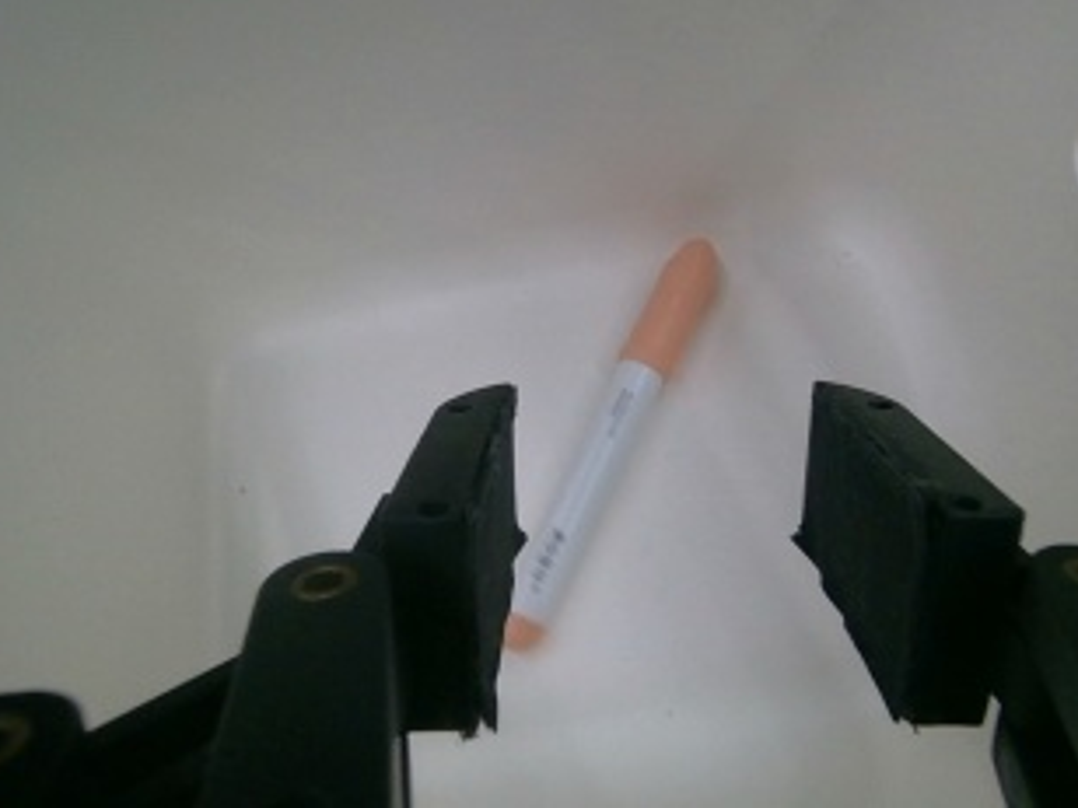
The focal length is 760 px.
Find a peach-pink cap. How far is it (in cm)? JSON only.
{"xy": [684, 292], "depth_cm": 24.3}
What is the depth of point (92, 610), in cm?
19.1
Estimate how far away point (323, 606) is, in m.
0.066
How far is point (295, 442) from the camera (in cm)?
24.2
